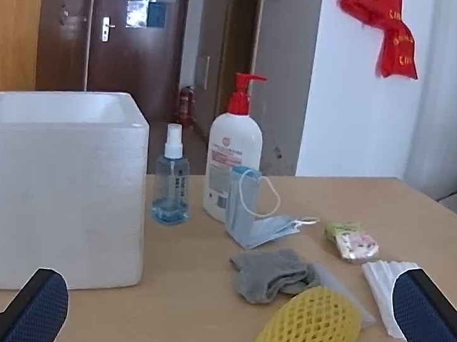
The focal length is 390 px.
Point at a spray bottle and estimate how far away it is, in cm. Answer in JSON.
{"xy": [235, 137], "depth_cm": 48.0}
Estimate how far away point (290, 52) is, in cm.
199.4
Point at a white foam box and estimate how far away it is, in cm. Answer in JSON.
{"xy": [51, 168], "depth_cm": 29.0}
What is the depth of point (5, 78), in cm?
149.4
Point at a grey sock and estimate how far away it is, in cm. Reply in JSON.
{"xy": [263, 275], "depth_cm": 37.3}
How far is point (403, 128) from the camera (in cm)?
202.7
